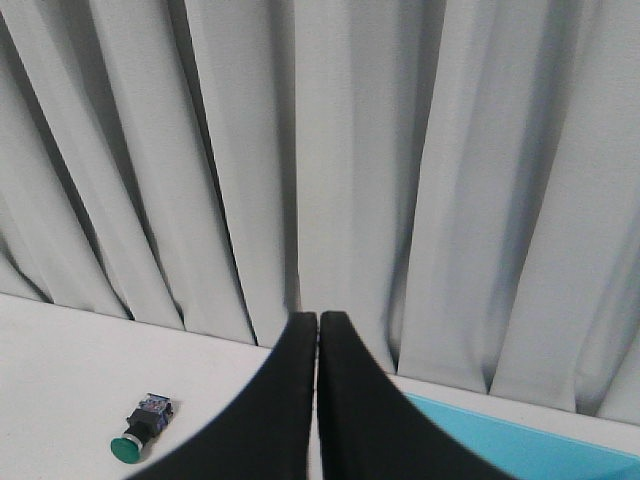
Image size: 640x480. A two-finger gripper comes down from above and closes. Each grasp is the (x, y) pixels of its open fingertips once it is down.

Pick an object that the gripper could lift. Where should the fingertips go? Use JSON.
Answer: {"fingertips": [[125, 426], [164, 438]]}

